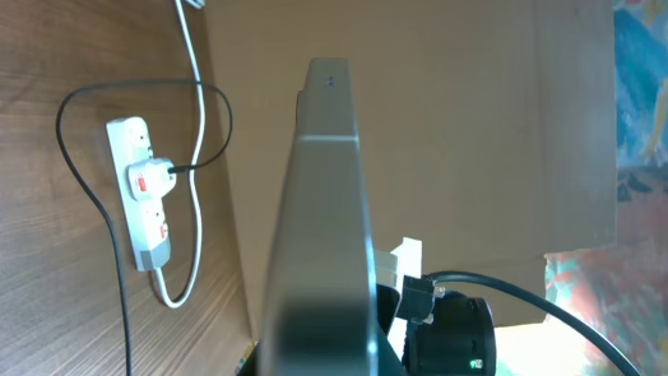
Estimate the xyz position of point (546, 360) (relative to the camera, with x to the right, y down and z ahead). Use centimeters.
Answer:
(119.5, 96.8, 234.8)

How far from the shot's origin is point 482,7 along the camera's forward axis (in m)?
0.767

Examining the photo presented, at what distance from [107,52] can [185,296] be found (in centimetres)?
38.0

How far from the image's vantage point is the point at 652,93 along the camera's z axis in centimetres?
203.8

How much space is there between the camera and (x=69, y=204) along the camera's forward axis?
0.438 metres

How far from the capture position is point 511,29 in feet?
2.527

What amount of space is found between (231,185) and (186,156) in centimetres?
19.2

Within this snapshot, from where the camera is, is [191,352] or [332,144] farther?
[191,352]

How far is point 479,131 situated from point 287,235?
813 millimetres

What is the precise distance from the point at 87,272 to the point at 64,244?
47 millimetres

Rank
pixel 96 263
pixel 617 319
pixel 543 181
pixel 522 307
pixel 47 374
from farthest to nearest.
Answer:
1. pixel 617 319
2. pixel 522 307
3. pixel 543 181
4. pixel 96 263
5. pixel 47 374

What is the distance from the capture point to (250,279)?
938 millimetres

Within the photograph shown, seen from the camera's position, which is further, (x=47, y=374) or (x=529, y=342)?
(x=529, y=342)

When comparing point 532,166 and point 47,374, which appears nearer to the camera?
point 47,374

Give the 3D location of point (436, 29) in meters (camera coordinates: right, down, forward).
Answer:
(0.196, -0.303, 0.782)

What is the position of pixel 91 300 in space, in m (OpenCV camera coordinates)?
(-0.272, 0.126, 0.461)

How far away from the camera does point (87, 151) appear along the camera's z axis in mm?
468

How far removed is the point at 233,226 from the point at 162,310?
314 mm

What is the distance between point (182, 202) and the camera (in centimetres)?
68.4

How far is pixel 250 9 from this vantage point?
809 millimetres

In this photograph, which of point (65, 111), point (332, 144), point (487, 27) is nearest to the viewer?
point (332, 144)

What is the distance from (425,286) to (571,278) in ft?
8.033

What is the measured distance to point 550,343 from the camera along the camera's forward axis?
232.7cm
